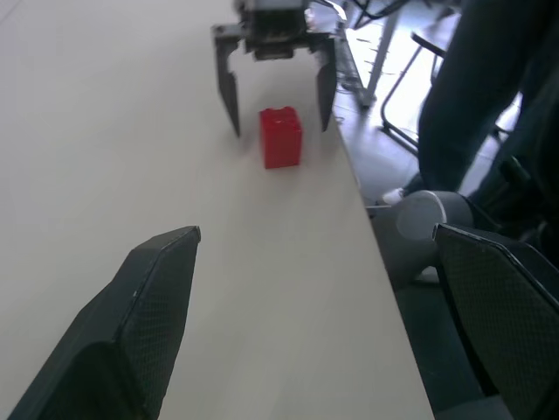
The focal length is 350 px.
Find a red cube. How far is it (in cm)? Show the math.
Position in the image: (280, 126)
Edge pixels: (279, 109), (284, 167)
Size in the image = √((284 − 279)² + (167 − 109)²) = 58 px
Actual size ≈ 4.8 cm
Depth = focal length × actual size ÷ size in the image = 350 × 4.8 ÷ 58 = 29.0 cm
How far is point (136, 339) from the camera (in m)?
0.060
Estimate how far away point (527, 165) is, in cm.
33.9
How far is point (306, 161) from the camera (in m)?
0.307
